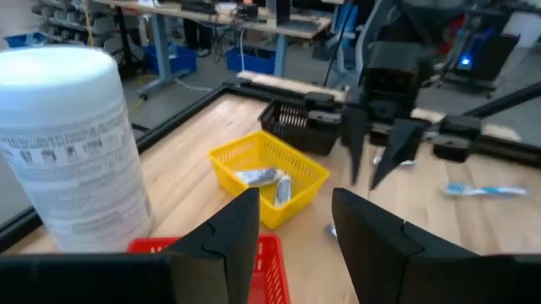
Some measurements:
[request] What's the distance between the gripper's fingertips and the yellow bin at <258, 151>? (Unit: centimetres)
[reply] 36.7
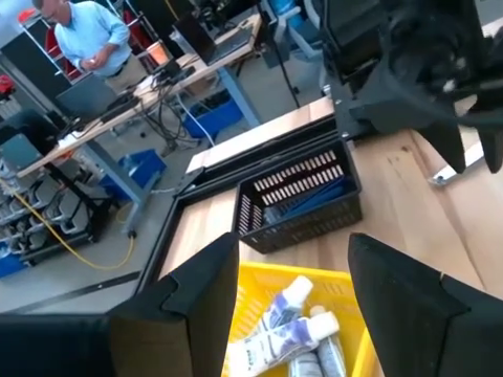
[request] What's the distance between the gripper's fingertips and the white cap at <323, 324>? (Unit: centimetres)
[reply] 18.1
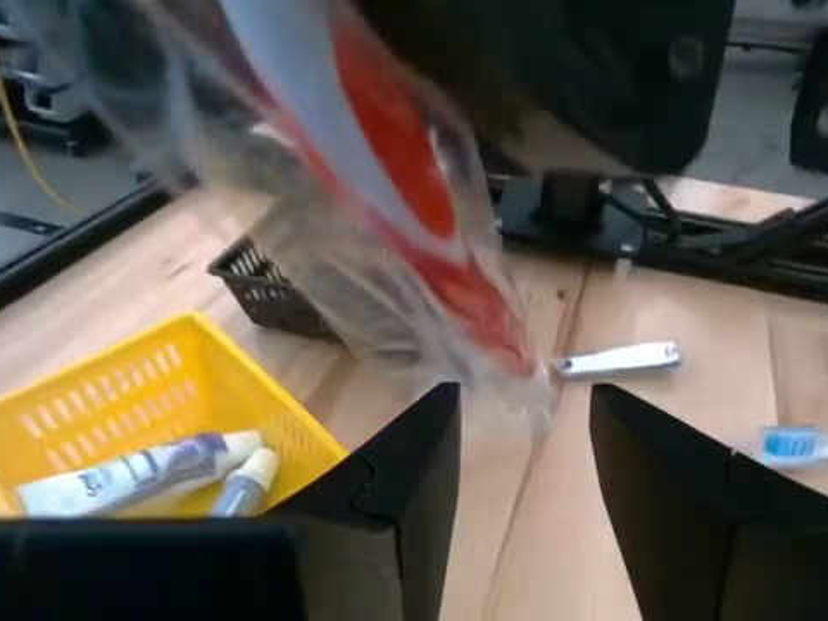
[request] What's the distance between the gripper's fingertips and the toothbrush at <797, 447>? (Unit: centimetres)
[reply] 25.8
